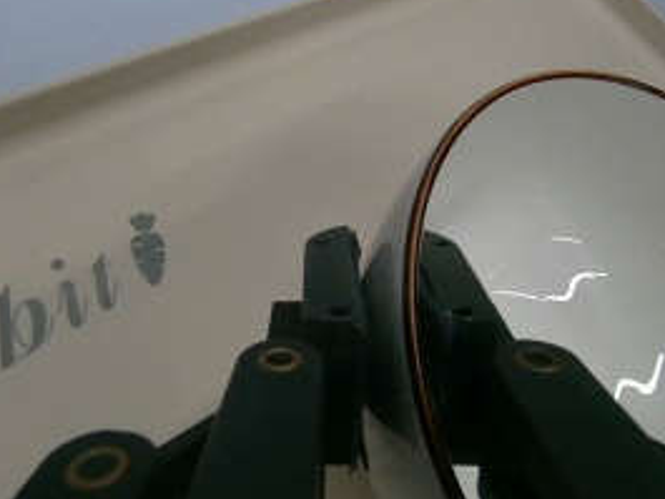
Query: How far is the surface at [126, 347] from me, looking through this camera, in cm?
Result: Close to 13 cm.
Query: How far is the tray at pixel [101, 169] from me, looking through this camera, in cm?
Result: Close to 14 cm.
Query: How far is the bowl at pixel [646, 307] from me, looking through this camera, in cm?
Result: Close to 14 cm.
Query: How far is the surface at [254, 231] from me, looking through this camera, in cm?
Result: Close to 15 cm.
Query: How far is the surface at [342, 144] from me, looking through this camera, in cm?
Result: Close to 17 cm.
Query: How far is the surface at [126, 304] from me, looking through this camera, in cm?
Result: Close to 13 cm.
